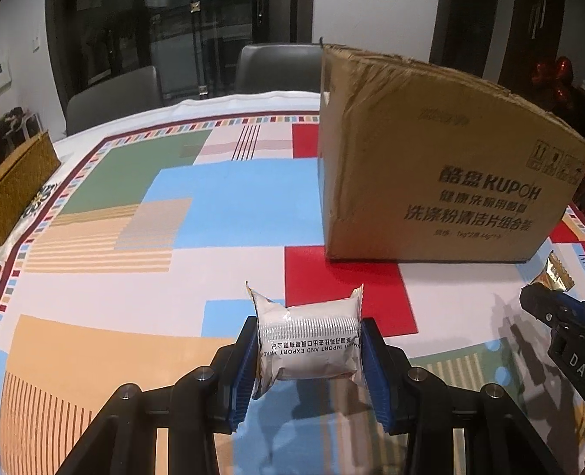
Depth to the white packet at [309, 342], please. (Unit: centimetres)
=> 9.7 cm.
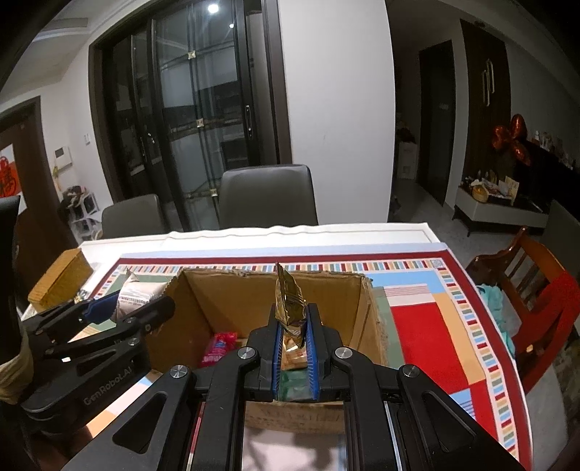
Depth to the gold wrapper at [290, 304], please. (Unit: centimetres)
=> 10.1 cm.
